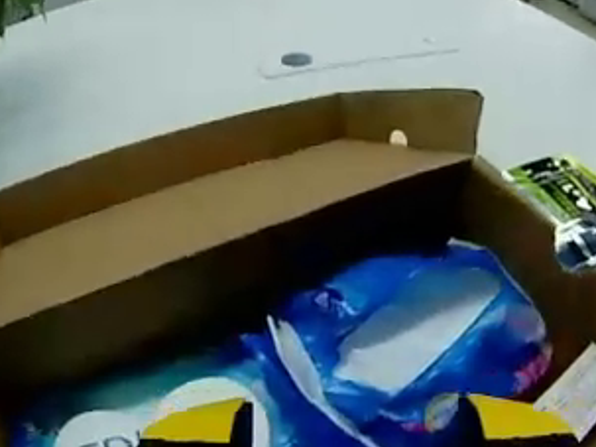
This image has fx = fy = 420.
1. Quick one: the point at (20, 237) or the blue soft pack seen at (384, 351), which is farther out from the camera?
The point at (20, 237) is the farther one.
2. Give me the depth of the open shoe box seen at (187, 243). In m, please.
It's 0.179 m away.
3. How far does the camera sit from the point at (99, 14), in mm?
Estimated at 684 mm.
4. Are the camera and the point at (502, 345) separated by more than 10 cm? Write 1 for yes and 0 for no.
1
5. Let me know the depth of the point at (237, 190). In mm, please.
Around 253 mm.
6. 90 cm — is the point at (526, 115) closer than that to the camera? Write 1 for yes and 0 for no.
1
